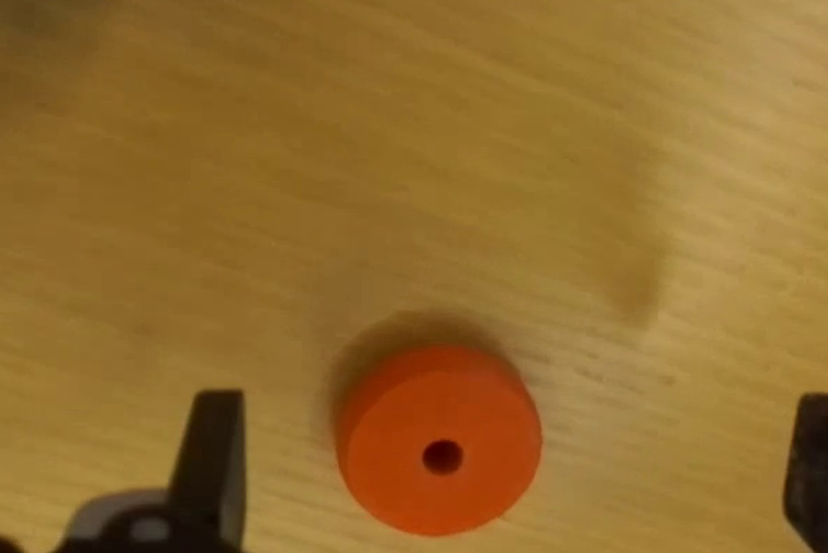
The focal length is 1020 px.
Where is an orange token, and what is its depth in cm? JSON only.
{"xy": [439, 422], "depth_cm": 18.4}
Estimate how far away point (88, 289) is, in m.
0.176
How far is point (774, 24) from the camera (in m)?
0.168
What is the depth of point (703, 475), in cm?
20.5
